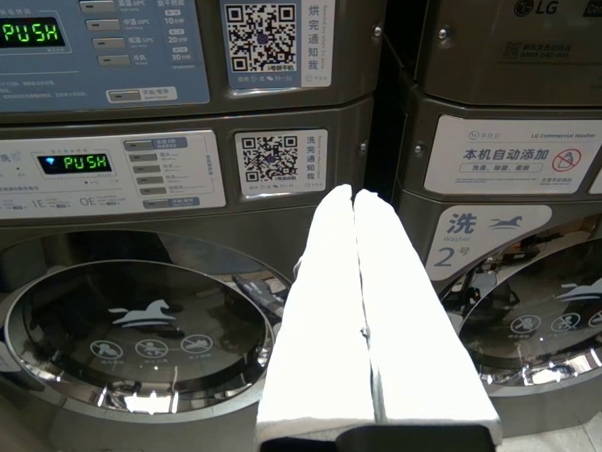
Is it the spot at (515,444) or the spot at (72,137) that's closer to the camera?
The spot at (72,137)
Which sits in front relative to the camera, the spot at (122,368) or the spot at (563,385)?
The spot at (122,368)
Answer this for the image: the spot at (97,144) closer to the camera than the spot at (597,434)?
Yes
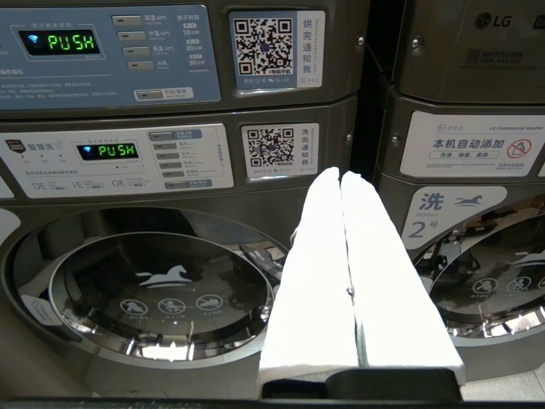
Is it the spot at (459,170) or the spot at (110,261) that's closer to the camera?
The spot at (459,170)
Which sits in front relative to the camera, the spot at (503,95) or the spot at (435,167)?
The spot at (503,95)
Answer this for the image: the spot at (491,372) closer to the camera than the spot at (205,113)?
No
